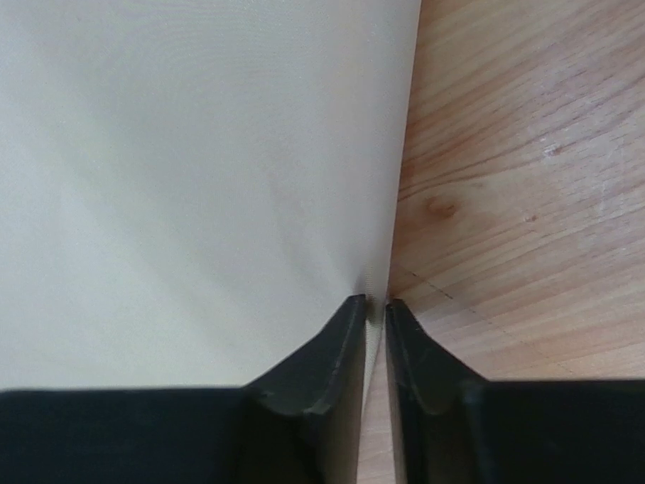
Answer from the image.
find the forward offset of the napkin at (143, 160) from the fingertips along the approach axis
Give it in centimetres.
Answer: 3.0 cm
Relative to the gripper, how far over to the left or right is the napkin at (143, 160) (centimetres)?
Answer: 7.2 cm to the left
